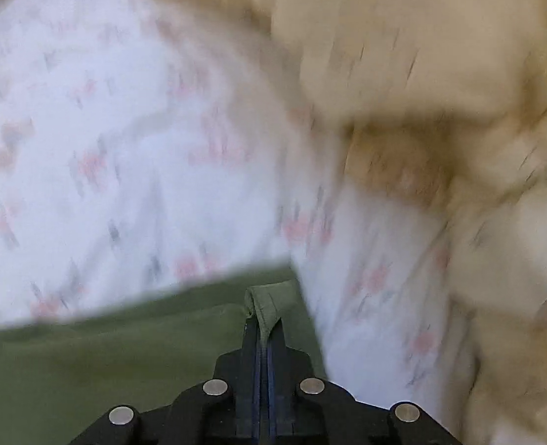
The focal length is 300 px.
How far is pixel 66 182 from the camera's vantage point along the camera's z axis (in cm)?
20.2

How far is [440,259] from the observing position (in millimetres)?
242

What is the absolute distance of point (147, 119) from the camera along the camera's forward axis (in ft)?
0.771

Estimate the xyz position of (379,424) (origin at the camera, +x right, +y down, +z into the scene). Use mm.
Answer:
(28, 51, 61)

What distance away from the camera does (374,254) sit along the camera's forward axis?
229mm

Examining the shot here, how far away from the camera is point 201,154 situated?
23.2 centimetres

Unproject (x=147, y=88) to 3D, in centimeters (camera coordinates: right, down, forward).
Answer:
(-11.6, -12.7, 24.7)

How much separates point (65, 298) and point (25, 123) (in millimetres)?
187

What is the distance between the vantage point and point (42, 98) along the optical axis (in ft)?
0.743

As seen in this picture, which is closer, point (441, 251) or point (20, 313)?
point (20, 313)

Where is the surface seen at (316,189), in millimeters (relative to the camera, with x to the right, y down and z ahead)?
(34, -26, 239)

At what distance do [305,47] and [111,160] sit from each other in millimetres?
168

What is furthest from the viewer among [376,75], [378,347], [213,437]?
[378,347]

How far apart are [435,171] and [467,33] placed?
0.457ft

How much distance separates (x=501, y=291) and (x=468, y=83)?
12.8 centimetres

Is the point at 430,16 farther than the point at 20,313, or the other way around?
the point at 20,313

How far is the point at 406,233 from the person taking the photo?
24.1 centimetres

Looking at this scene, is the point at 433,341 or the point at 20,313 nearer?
the point at 20,313

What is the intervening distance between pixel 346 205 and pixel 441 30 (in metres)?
0.153

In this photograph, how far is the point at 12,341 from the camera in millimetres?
145

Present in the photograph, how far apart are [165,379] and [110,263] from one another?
0.089 m

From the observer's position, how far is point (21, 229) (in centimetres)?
18.1

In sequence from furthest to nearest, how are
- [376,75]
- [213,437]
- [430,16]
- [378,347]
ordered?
[378,347] > [376,75] > [430,16] > [213,437]
